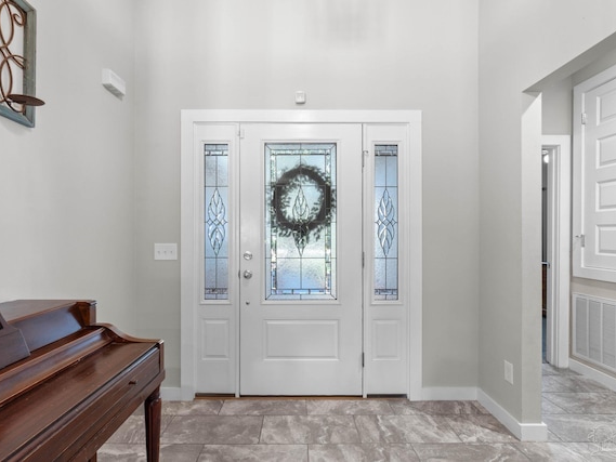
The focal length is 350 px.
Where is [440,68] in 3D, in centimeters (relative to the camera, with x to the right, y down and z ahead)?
(101, -125, 268)

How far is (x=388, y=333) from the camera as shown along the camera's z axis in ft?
8.82

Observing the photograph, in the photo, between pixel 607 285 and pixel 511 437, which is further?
pixel 607 285

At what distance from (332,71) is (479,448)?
270 cm

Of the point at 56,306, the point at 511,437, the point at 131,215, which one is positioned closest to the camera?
the point at 56,306

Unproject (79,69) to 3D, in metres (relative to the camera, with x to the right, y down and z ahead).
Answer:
(-1.32, -0.93, 1.98)

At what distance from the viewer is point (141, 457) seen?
6.42ft

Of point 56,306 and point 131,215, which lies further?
point 131,215

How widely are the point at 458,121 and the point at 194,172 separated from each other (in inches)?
81.3

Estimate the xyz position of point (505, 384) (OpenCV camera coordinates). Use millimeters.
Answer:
(1317, 1028, 2346)

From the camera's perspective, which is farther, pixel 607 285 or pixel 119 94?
pixel 607 285

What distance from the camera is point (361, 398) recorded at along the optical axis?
8.70 feet

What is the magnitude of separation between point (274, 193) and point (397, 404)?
1.83 m

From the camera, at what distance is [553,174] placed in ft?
10.8

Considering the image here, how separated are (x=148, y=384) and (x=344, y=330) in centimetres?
156

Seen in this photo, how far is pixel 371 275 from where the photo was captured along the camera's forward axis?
2.69 meters

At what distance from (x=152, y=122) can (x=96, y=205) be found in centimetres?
84

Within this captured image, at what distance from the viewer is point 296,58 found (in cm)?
266

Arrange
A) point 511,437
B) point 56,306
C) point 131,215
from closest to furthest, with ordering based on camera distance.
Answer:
point 56,306 → point 511,437 → point 131,215

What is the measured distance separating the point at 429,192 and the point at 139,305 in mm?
2387

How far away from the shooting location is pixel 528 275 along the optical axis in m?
2.18

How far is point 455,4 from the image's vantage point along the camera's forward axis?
2.67 metres

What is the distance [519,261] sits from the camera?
2209 mm
